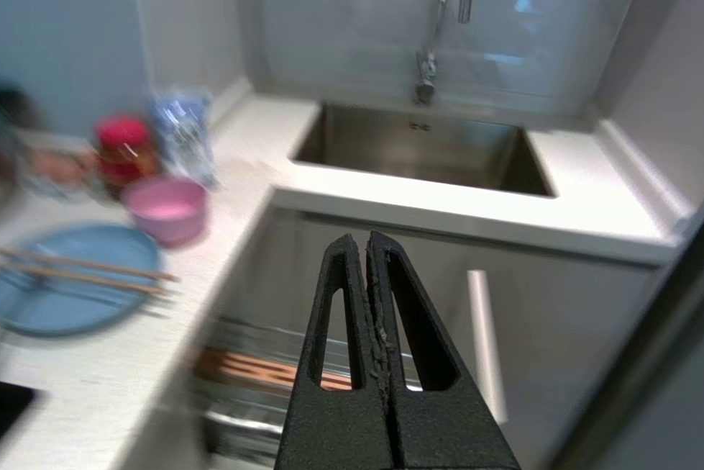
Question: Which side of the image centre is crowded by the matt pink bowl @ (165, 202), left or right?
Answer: left

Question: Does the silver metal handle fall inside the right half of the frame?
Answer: yes

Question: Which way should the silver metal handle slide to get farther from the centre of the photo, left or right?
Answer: right

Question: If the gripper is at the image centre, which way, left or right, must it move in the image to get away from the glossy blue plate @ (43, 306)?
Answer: right

